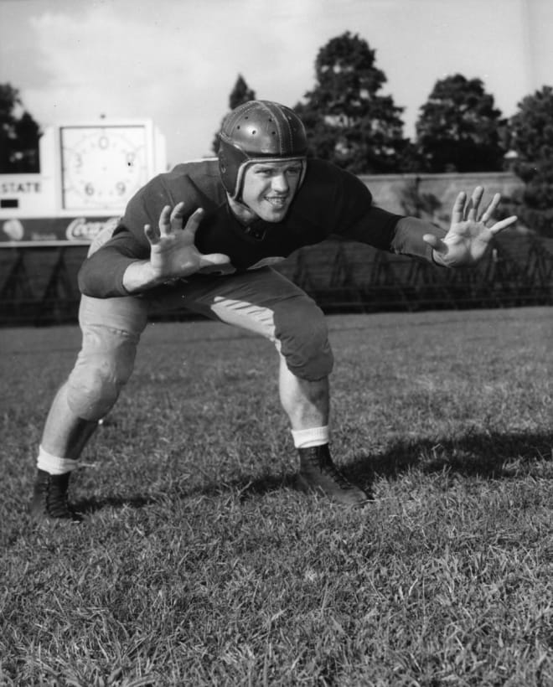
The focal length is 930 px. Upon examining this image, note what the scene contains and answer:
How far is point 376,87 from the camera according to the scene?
41.3 m

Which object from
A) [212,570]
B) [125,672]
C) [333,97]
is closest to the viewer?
[125,672]

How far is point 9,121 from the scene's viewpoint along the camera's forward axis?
49.3 metres

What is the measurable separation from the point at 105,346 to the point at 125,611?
52.8 inches

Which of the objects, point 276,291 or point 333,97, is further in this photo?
point 333,97

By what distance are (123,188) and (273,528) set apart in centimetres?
3354

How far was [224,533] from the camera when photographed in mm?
3275

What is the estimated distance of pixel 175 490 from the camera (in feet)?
13.2

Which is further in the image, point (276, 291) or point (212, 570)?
point (276, 291)

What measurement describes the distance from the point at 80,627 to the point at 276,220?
62.8 inches

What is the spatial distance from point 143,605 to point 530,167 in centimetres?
2867

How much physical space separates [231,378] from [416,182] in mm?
24009

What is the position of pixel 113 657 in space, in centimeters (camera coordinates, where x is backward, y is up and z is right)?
(-234, -79, -41)

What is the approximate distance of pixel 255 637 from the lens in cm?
238

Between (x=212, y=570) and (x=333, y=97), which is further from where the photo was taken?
(x=333, y=97)

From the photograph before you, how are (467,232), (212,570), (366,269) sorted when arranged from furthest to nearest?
(366,269)
(467,232)
(212,570)

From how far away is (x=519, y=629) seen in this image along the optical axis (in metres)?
2.30

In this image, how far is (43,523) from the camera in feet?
12.0

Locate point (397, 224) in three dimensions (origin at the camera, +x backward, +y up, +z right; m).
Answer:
(-3.65, 0.47, 0.48)

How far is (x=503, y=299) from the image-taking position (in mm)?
21000

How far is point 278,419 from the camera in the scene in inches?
222

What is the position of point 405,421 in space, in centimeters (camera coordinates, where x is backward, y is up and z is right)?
(-523, -44, 73)

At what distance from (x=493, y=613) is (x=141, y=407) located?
4433 millimetres
